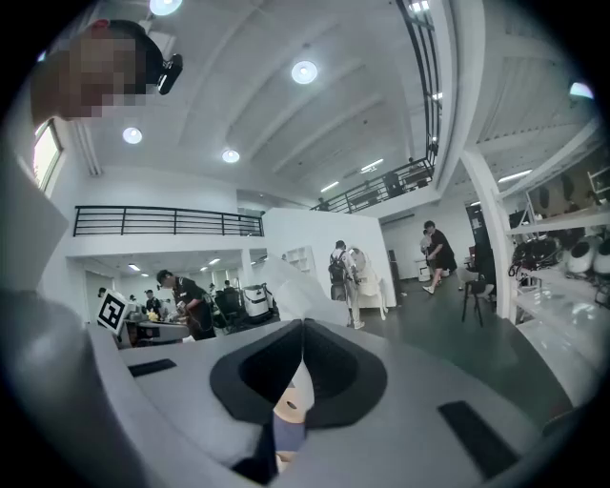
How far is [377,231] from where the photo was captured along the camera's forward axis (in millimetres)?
2937

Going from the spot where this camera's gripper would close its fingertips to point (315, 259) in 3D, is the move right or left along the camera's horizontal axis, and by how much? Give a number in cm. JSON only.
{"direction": "right", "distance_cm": 26.5}

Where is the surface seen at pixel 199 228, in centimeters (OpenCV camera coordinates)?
(-319.4, -57.4, 373.6)

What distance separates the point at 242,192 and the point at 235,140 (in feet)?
6.681

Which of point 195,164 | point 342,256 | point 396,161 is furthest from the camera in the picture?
point 396,161

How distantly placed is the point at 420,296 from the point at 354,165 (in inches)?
251.87

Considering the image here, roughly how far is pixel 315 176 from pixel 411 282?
6.493 m

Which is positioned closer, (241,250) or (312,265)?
(312,265)

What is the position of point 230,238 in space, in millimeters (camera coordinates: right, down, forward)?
(-2418, -273, 4285)

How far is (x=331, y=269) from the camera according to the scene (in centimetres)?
256.8

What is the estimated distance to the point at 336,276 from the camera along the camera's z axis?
2.492m

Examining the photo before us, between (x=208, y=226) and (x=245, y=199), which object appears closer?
(x=208, y=226)

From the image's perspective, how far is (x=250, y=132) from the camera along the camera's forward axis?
3.938m

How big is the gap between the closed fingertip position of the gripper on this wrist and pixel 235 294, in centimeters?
426.8

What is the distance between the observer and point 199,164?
400.0 cm

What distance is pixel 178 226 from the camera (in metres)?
3.327

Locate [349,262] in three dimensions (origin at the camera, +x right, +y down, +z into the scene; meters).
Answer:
(0.802, 0.282, 2.558)

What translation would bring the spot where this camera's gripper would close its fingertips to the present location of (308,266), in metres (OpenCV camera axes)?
(0.081, 0.462, 3.708)

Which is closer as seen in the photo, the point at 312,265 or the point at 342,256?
the point at 342,256

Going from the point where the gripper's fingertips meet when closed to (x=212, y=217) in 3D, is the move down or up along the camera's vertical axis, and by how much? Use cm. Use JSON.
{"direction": "up", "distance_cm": 98.7}

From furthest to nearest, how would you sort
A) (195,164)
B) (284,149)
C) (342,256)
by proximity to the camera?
(284,149) → (195,164) → (342,256)

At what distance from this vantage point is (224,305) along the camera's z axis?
3039 millimetres

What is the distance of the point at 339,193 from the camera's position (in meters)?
7.835

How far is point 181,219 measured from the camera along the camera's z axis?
11.207 ft

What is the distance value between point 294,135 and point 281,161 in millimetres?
1415

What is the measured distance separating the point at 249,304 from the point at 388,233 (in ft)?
16.678

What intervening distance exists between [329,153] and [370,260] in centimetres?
512.2
